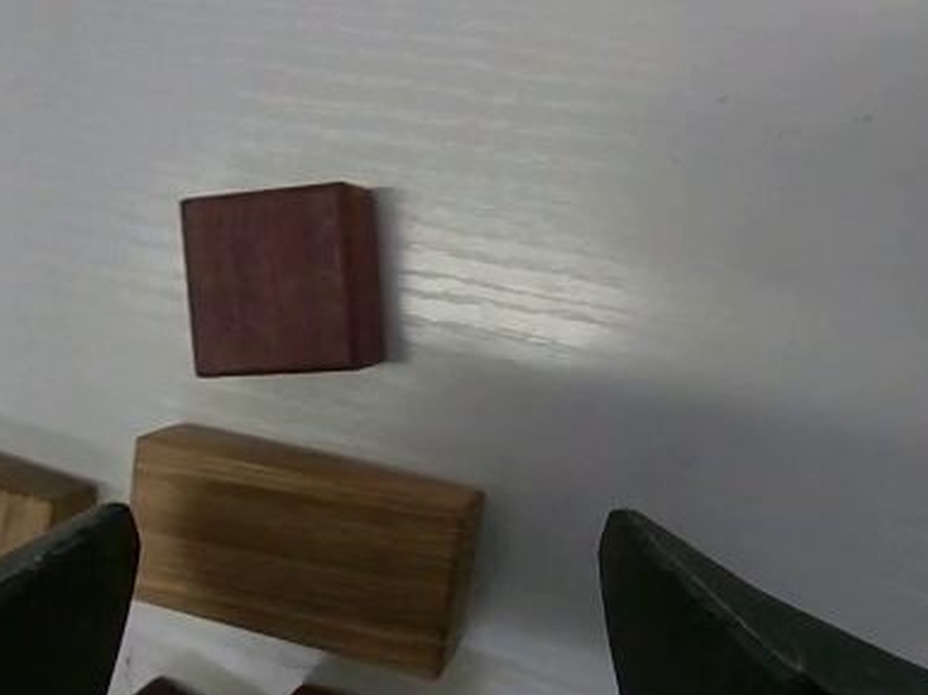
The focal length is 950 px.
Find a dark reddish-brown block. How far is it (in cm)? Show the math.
Position in the image: (286, 298)
Edge pixels: (187, 288), (381, 273)
Apparent size = sqrt((381 - 187)^2 + (288 - 273)^2) = 195 px
Physical size ≈ 3.2 cm
Depth = focal length * physical size / apparent size = 950 * 3.2 / 195 = 15.6 cm
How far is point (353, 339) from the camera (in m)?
0.151
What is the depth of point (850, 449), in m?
0.145
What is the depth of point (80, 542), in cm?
12.6
